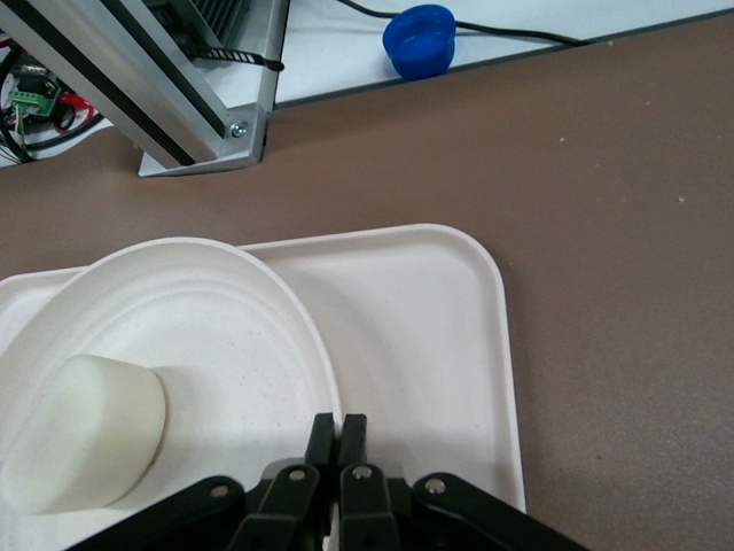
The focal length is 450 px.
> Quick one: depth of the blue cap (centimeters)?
26
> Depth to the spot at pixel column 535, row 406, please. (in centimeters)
17
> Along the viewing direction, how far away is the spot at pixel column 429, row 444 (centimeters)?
17
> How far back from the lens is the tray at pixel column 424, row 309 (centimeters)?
19
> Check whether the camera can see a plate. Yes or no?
yes
